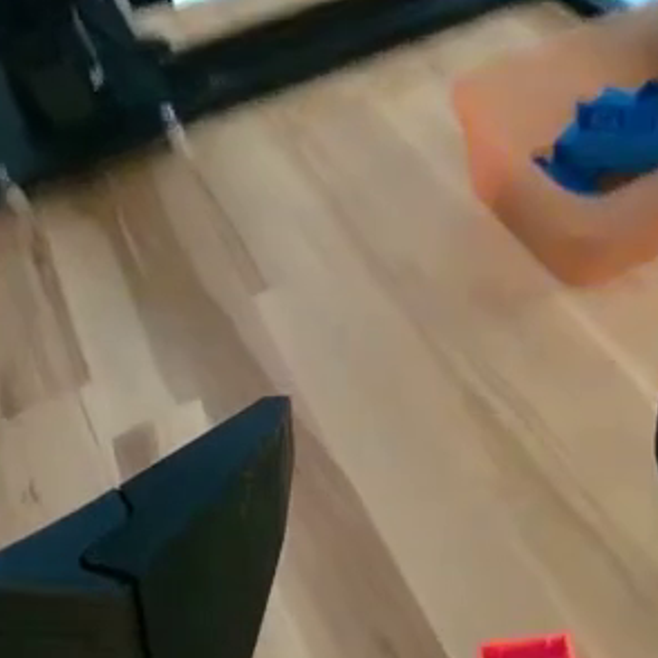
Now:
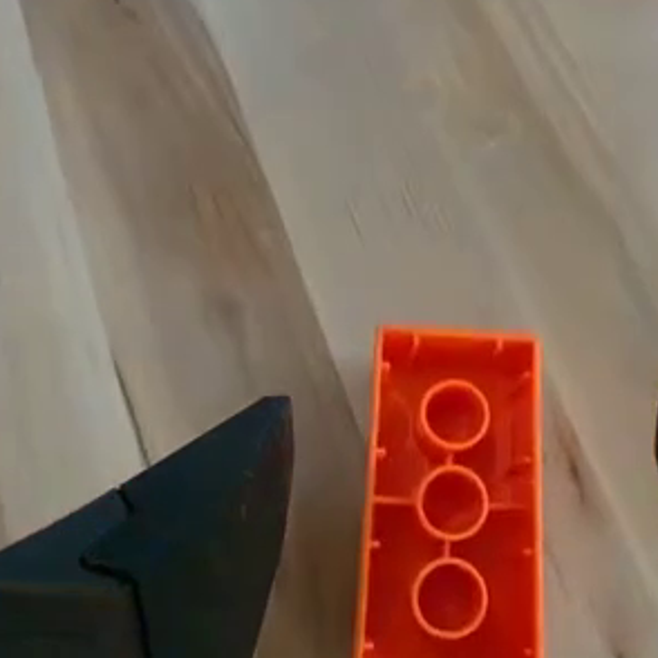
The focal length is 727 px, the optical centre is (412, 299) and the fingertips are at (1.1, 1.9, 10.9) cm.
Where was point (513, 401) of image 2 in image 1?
out of view
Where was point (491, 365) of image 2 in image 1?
[547, 654]
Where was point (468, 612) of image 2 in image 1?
out of view
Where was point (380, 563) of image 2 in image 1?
out of view
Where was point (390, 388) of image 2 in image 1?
out of view
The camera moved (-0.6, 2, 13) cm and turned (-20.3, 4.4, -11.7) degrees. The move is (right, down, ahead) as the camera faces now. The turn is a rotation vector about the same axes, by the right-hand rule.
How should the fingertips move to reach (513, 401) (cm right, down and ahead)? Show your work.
Same point in image 1: out of view, so can't triangulate
Depth ≈ 14.0 cm
Right of the camera = (x - centre x) · depth / focal length = (513 - 412) · 14.0 / 727 = 1.9 cm
Down from the camera = (y - centre y) · depth / focal length = (401 - 299) · 14.0 / 727 = 2.0 cm
From the fingertips = (right, down, depth) - fingertips = (1.9, 2.0, 14.0) - (1.1, 1.9, 10.9) = (0.8, 0.1, 3.1) cm
Would closing now pinch that exact spot? no
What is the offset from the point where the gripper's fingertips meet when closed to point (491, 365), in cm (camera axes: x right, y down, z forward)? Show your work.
Same point in image 1: (547, 654)
Lens distortion: small
Corrected for the turn = (547, 654) rotated by (20.3, -4.4, 11.7) degrees = (437, 384)
Disparity in x = 437 - 491 = -54 px
Pixels from centre = 437 - 412 = 25 px
Depth = (focal length · move right - pixels from centre · move ahead) / disparity = (727 · (-0.6) - 25 · 13) / (-54) = (-436.2 - 325) / (-54) = -761.2 / (-54) = 14.1 cm
Right of the camera = (x - centre x) · depth / focal length = (491 - 412) · 14.1 / 727 = 1.5 cm
Down from the camera = (y - centre y) · depth / focal length = (365 - 299) · 14.1 / 727 = 1.3 cm
From the fingertips = (right, down, depth) - fingertips = (1.5, 1.3, 14.1) - (1.1, 1.9, 10.9) = (0.4, -0.6, 3.2) cm
Would closing now pinch that exact spot? no
